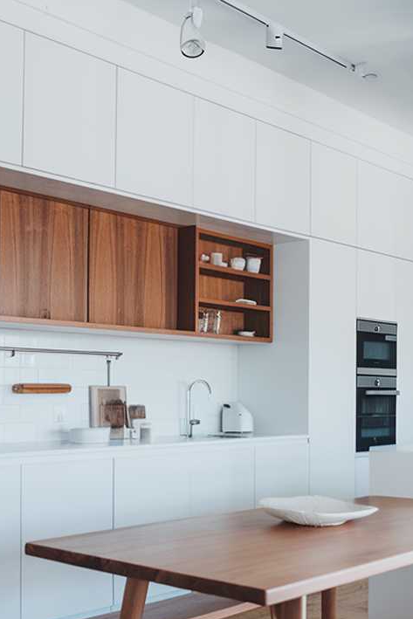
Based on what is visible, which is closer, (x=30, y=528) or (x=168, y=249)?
(x=30, y=528)

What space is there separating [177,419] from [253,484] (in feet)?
2.17

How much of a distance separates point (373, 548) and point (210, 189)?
2904mm

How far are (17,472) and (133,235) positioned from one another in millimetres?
1621

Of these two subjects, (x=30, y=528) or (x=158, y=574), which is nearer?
(x=158, y=574)

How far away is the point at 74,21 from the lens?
4113 millimetres

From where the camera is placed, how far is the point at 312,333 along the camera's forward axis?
531 cm

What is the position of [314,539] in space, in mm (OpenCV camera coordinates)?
(295, 629, 2321)

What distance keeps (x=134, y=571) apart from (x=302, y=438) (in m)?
3.25

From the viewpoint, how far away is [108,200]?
14.4ft

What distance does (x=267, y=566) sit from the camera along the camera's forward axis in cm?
196

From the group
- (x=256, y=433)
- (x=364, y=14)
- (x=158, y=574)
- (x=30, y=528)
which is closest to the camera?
(x=158, y=574)

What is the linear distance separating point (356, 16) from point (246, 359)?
2183 mm

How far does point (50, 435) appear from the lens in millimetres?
4469

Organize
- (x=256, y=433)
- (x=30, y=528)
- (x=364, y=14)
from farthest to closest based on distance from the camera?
1. (x=256, y=433)
2. (x=364, y=14)
3. (x=30, y=528)

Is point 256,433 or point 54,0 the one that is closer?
point 54,0

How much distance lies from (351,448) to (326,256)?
1239 mm

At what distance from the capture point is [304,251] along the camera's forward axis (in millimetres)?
5375

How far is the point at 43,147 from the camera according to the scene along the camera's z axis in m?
3.91

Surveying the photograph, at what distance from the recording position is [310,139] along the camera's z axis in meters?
5.44

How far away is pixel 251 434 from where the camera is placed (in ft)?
17.5

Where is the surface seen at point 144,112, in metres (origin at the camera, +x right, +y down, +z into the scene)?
(-0.30, -0.96, 4.41)

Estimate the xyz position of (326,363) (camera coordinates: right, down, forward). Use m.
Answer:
(0.75, 0.34, 5.40)
